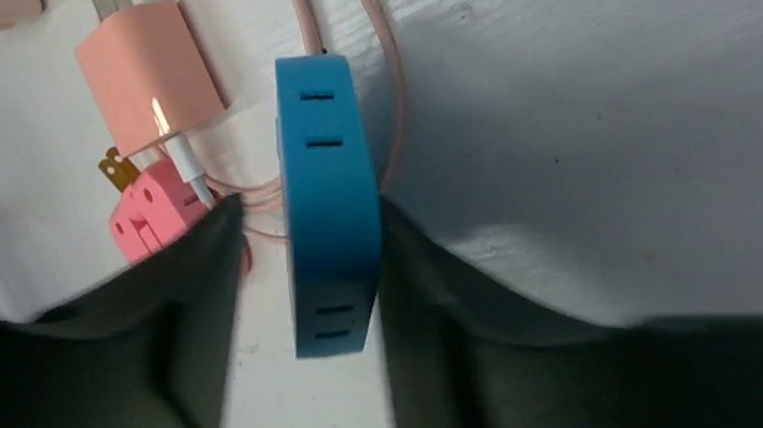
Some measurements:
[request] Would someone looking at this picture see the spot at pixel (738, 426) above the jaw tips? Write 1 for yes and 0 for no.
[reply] 0.
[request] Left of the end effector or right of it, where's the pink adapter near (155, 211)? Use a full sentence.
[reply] To center on the pink adapter near (155, 211), the arm must translate left.
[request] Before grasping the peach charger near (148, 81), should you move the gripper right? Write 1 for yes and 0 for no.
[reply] 0
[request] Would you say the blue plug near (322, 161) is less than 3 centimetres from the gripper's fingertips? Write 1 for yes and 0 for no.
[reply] 0
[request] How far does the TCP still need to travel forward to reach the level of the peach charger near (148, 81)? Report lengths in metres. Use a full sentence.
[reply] Looking down the gripper's axis, the fingertips are behind the peach charger near (148, 81) by 0.046 metres.
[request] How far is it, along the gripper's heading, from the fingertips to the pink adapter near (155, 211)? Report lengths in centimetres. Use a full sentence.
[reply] Only counting the approach direction, the pink adapter near (155, 211) is forward of the fingertip plane by 3.5 centimetres.
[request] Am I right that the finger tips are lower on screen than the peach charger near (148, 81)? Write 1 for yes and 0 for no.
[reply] 1.
